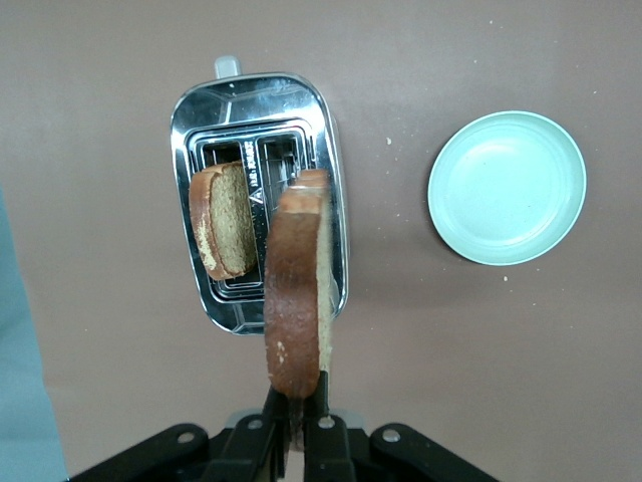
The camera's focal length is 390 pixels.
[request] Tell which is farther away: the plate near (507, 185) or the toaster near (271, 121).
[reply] The plate
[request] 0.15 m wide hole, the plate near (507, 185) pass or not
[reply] Nope
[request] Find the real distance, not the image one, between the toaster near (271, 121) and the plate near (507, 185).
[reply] 33.9 cm
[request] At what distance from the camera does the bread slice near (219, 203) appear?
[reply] 34.1 cm
